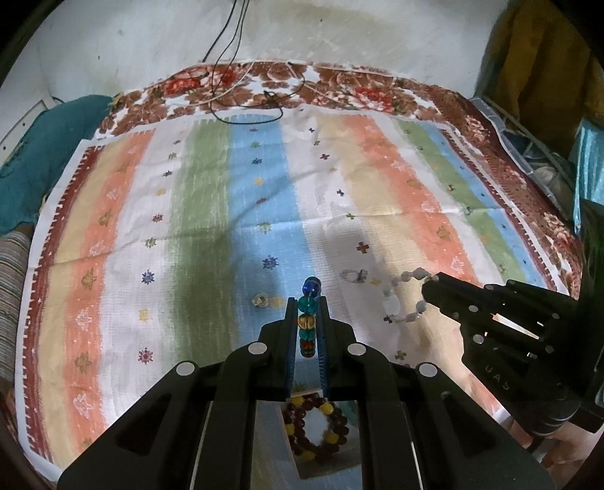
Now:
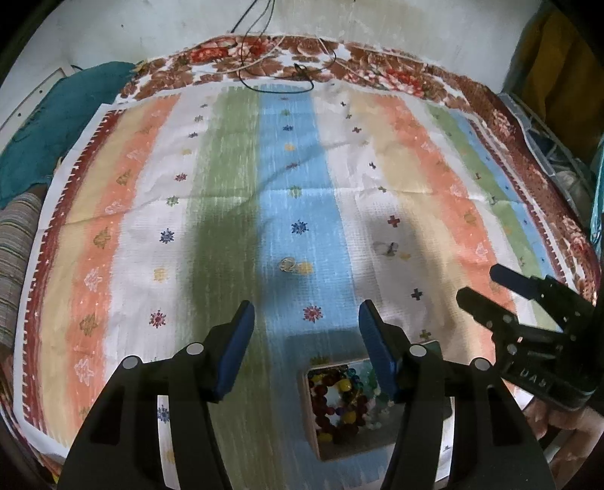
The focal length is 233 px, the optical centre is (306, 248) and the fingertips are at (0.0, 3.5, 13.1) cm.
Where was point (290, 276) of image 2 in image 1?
[263, 311]
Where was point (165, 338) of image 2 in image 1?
[153, 375]
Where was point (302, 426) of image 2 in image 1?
[285, 447]
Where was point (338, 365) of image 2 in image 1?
[316, 392]
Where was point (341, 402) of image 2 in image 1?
[326, 424]
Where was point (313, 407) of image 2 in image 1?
[293, 429]
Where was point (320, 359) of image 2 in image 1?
[298, 387]
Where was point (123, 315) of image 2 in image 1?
[114, 353]
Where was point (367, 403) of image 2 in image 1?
[348, 423]
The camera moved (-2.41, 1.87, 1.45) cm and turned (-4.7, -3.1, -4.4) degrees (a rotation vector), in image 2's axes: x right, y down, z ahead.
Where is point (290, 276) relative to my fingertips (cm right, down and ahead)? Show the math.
Same point in image 1: (263, 311)
Lens distortion: too large to triangulate
Depth by eye ≈ 27.9 cm
Right of the camera = (x - centre x) * depth / focal length = (290 - 306) * 27.9 / 233 = -1.9 cm
Down from the camera = (y - centre y) * depth / focal length = (276 - 248) * 27.9 / 233 = 3.4 cm
Offset = (right, down, depth) - fingertips = (-1.9, 3.4, 27.9) - (0.0, 3.5, 13.1) = (-1.9, -0.1, 14.8) cm
Between the fingers? no
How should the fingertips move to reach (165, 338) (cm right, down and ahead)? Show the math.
Same point in image 1: (153, 375)
Lens distortion: too large to triangulate
Depth by eye ≈ 21.5 cm
Right of the camera ≈ -16.1 cm
Down from the camera ≈ 10.3 cm
Offset = (right, down, depth) - fingertips = (-16.1, 10.3, 21.5) - (0.0, 3.5, 13.1) = (-16.1, 6.8, 8.4) cm
Between the fingers? no
